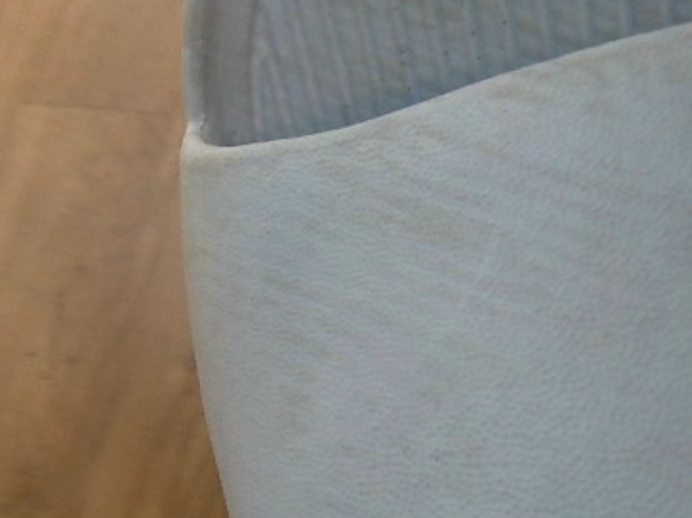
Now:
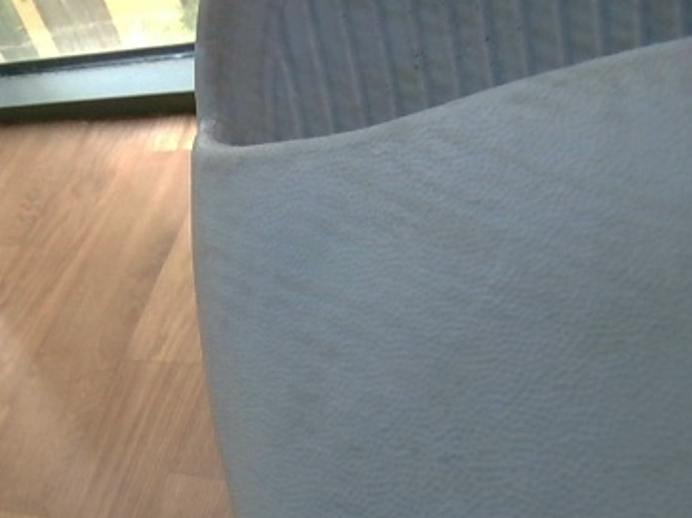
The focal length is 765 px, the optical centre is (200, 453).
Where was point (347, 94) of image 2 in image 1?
moved
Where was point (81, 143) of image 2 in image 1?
out of view
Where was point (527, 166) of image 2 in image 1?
moved
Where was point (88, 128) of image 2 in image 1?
out of view
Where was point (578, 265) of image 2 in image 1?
moved
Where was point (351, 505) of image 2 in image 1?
moved
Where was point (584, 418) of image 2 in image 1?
moved
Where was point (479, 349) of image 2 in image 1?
moved
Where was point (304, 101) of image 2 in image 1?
moved
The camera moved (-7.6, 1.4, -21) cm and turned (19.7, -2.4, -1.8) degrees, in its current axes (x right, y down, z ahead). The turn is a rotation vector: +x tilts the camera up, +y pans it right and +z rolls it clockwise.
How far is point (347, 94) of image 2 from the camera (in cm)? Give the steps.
In image 1: it moved, so can't triangulate
Depth by eye ≈ 9.7 cm
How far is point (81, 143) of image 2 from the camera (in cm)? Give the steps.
In image 1: out of view, so can't triangulate
Depth by eye ≈ 112.1 cm
